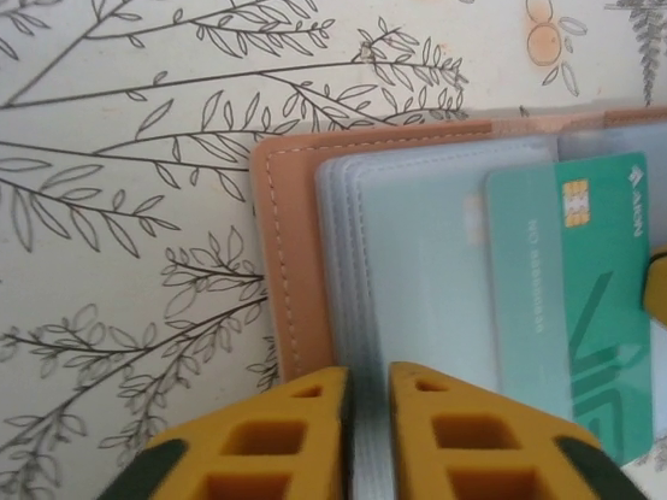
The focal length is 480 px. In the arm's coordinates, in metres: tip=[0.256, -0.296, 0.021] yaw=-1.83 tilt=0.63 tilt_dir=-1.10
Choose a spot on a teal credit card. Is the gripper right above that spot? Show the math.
Teal credit card: pixel (570, 222)
Spot straight below the gripper: (366, 385)
Gap right in the picture ≈ 0.054 m
Gap up in the picture ≈ 0.030 m
Picture right, in the arm's axes = (cos(yaw), sin(yaw)) = (cos(-1.83), sin(-1.83)) = (-0.256, -0.967)
Picture up, in the arm's axes = (-sin(yaw), cos(yaw)) = (0.967, -0.256)
Move = gap right * picture right + gap up * picture up = 0.054 * (-0.256, -0.967) + 0.030 * (0.967, -0.256) = (0.015, -0.060) m
New position = tip + move = (0.256, -0.296) + (0.015, -0.060) = (0.271, -0.356) m
Length of the move = sqrt(0.015^2 + (-0.060)^2) = 0.062 m
Lined up (within 0.02 m)? 0.062 >= 0.02, so no
